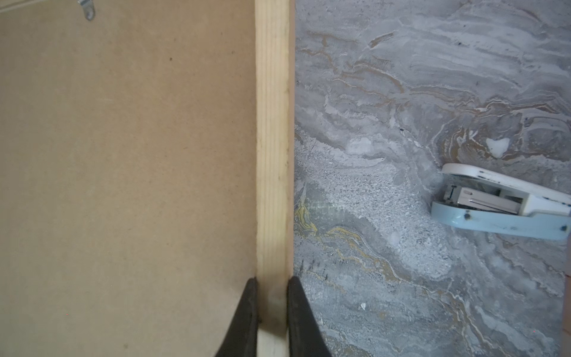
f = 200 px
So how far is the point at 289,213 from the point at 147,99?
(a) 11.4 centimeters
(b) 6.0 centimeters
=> a
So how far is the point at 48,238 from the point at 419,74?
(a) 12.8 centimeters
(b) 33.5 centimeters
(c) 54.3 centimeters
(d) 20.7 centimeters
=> b
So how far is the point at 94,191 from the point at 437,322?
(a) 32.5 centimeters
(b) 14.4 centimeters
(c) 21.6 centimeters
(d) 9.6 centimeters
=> a
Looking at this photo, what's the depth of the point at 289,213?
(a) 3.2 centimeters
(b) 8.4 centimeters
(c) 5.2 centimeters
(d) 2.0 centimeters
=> b
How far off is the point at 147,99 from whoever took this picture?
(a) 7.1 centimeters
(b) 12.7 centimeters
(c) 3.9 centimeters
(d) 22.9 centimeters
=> b
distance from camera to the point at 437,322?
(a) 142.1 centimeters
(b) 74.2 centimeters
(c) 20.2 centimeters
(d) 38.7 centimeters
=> c
